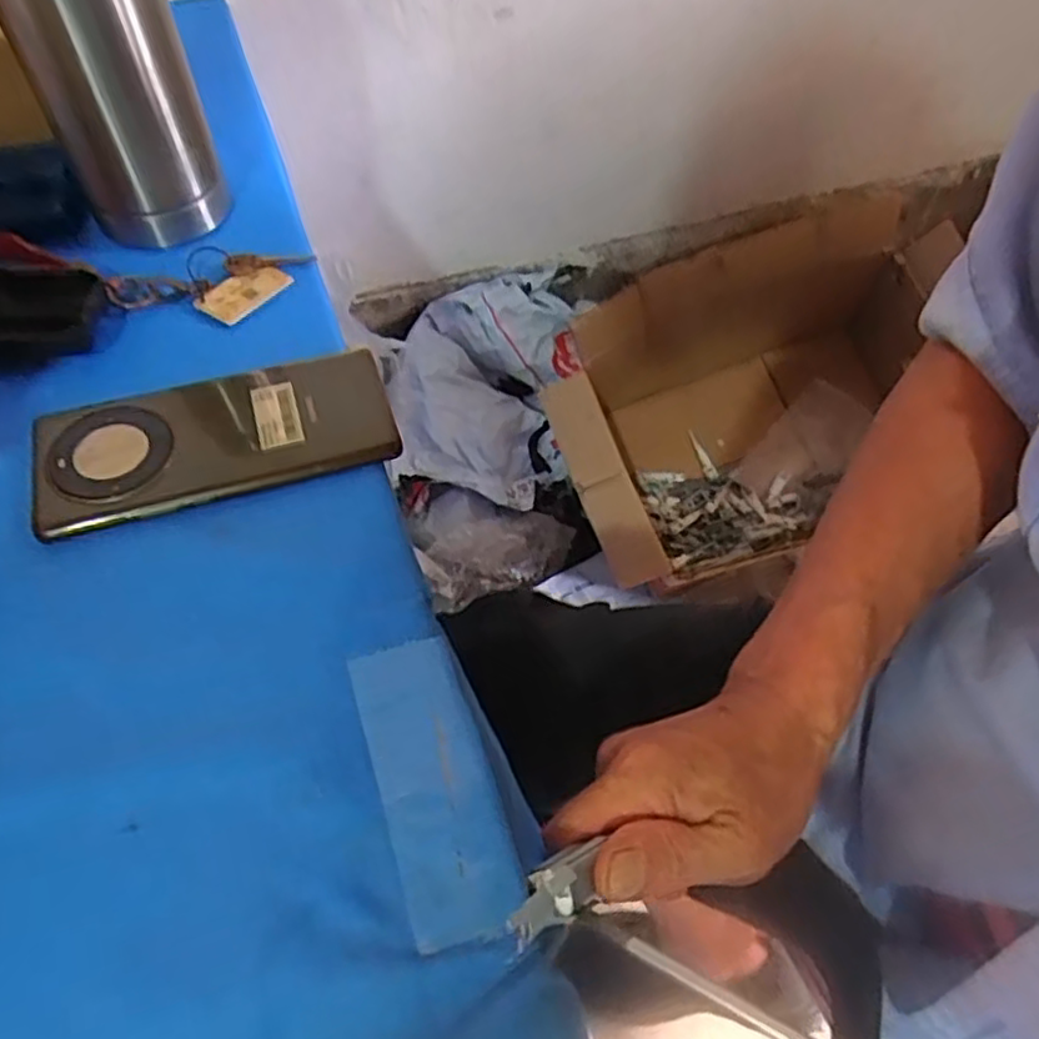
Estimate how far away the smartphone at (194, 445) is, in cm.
37.8
